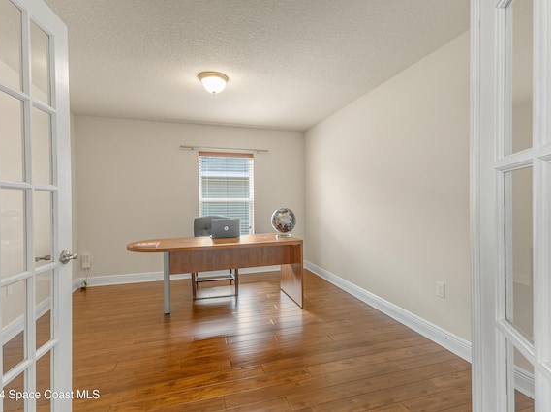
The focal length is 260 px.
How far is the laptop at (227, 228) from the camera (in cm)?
294.7
